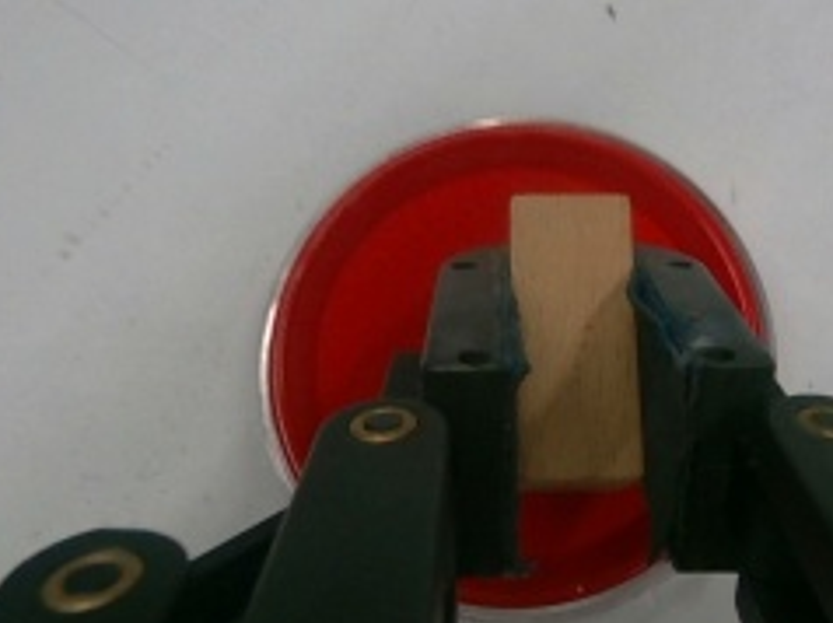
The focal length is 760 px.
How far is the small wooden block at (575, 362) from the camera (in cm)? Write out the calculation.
Physical size ≈ 3.9 cm
Opposite edges: (568, 195), (582, 489)
Apparent size = sqrt((582 - 568)^2 + (489 - 195)^2) = 294 px
Depth = focal length * physical size / apparent size = 760 * 3.9 / 294 = 10.1 cm
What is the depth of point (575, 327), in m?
0.101
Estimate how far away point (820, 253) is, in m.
0.132
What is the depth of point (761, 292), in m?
0.119
